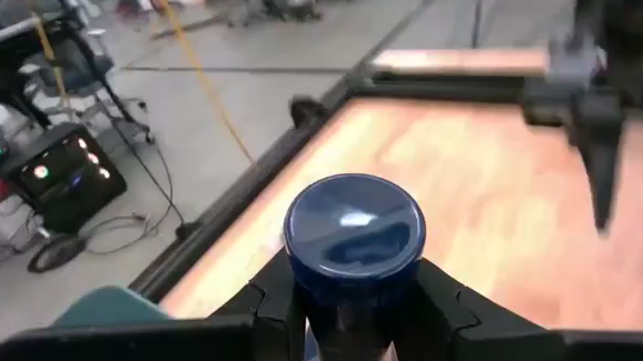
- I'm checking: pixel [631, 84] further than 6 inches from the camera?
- Yep
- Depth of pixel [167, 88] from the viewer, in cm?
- Approximately 357.4 centimetres
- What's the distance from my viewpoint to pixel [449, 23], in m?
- Approximately 2.902 metres
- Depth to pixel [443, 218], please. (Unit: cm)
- Approximately 37.5 centimetres
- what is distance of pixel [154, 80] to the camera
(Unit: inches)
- Approximately 152.6 inches
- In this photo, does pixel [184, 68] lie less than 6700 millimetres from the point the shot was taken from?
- Yep
